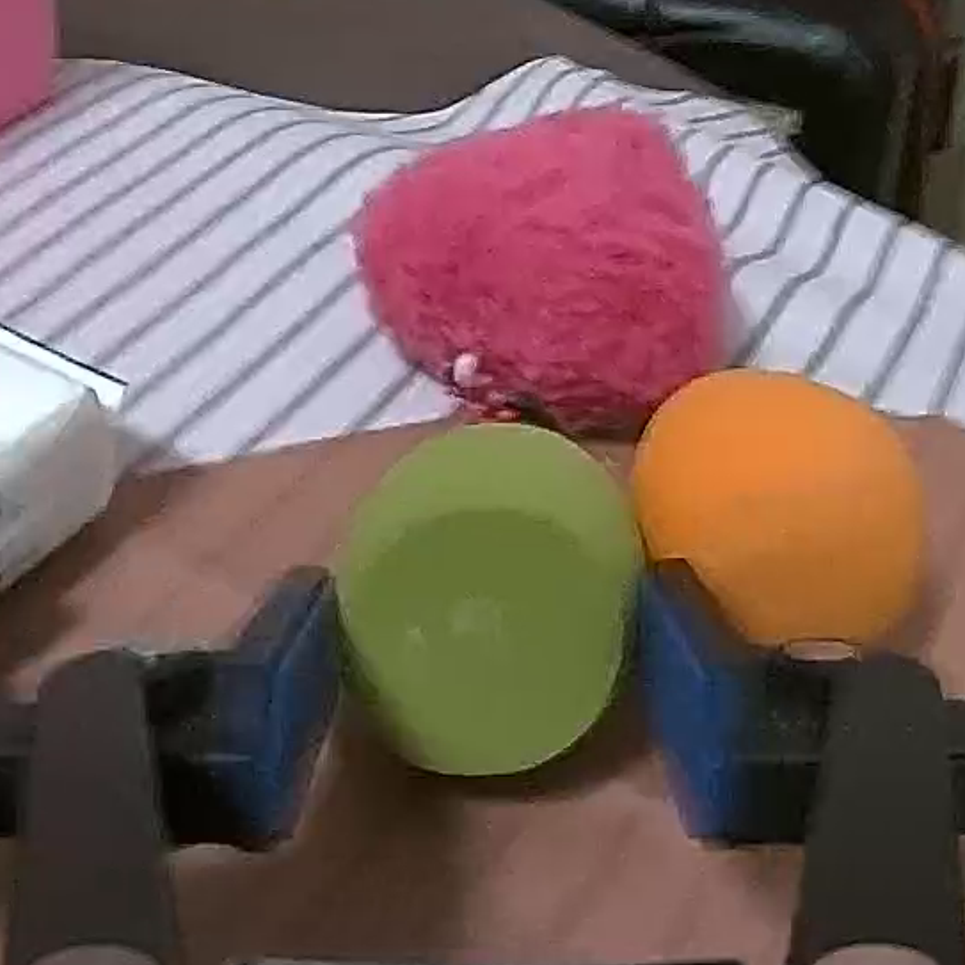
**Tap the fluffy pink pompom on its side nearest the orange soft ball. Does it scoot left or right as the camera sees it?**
left

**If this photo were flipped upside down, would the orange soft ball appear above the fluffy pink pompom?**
yes

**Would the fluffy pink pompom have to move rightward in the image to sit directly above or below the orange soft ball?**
yes

